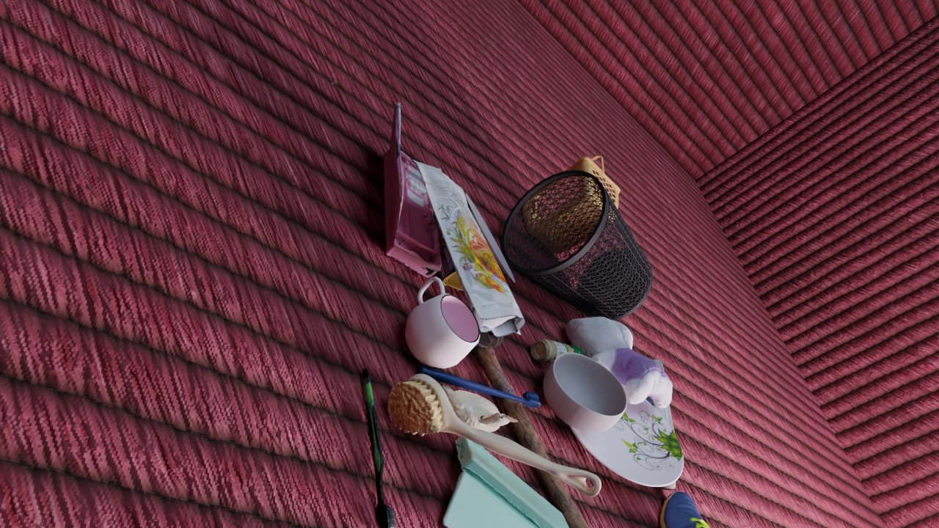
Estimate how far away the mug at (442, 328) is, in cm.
87.1
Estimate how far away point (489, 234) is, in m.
1.133
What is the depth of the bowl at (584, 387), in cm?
105.1
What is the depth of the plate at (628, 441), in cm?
110.9
